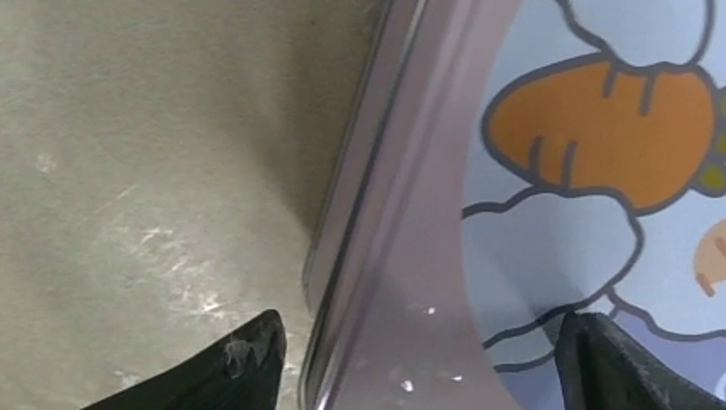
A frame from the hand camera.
<question>Give me the depth of the spot at pixel (479,313).
(A) 33 mm
(B) 142 mm
(C) 16 mm
(D) 68 mm</question>
<answer>(B)</answer>
<question>Find which of the spot at pixel (533,292) and the spot at pixel (214,76) lies farther from the camera.
(A) the spot at pixel (214,76)
(B) the spot at pixel (533,292)</question>
<answer>(A)</answer>
<question>Is the spot at pixel (465,304) nearer the camera than the spot at pixel (154,46) is?
(A) No
(B) Yes</question>
<answer>(B)</answer>
<question>Find the depth of the spot at pixel (146,14).
(A) 167 mm
(B) 356 mm</question>
<answer>(A)</answer>
<question>How far away from the viewer does the spot at pixel (429,267) sit?
(A) 63 mm
(B) 295 mm
(C) 639 mm
(D) 136 mm</question>
<answer>(D)</answer>
<question>The spot at pixel (429,267) from the spot at pixel (214,76), distance?
(A) 41 mm
(B) 73 mm
(C) 23 mm
(D) 13 mm</question>
<answer>(B)</answer>
